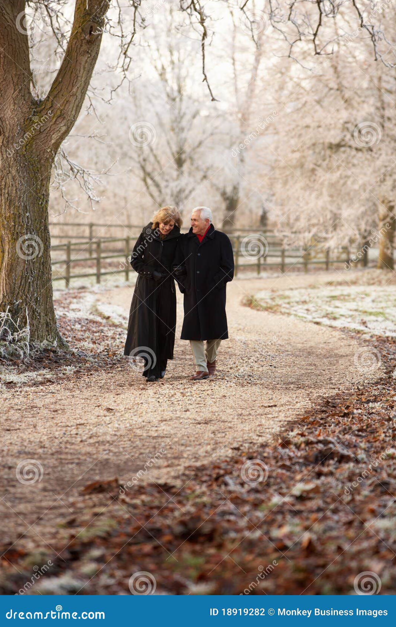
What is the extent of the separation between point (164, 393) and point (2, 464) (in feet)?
14.1

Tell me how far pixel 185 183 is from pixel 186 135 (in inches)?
80.1

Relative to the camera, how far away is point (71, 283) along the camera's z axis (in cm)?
3619

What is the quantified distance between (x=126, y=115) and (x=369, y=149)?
17771mm

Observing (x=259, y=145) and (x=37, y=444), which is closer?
(x=37, y=444)

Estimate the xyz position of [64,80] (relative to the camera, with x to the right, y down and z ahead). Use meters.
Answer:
(-1.64, -2.88, 15.11)

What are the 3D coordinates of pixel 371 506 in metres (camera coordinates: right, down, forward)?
(1.01, 1.12, 7.12)

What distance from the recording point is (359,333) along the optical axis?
21687mm

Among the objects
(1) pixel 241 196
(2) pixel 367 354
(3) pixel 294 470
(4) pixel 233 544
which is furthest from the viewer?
(1) pixel 241 196

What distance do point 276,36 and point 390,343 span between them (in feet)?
69.5

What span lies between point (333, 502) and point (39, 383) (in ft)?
22.2

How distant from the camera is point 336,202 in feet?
124

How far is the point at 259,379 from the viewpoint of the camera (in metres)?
14.2

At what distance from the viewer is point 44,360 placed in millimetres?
15197

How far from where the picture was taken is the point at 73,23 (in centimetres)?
1541

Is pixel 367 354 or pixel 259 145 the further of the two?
pixel 259 145

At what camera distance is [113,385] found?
539 inches

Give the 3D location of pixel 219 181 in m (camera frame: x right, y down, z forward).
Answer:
(0.96, -5.77, 53.40)

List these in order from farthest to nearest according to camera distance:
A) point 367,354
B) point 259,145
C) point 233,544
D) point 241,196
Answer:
1. point 241,196
2. point 259,145
3. point 367,354
4. point 233,544

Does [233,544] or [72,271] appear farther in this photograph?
[72,271]

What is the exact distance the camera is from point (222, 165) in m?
52.6

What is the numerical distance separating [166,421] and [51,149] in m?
5.95

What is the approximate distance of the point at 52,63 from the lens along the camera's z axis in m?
42.8
